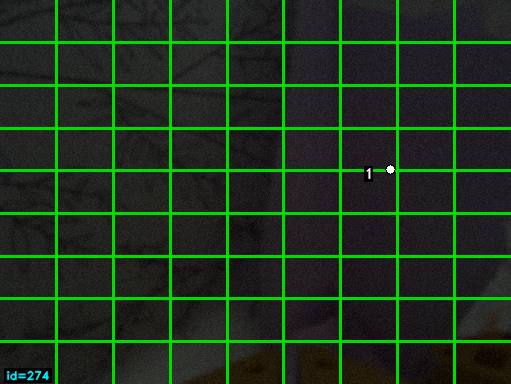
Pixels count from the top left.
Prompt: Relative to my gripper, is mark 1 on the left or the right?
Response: right

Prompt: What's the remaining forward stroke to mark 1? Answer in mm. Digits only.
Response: 34

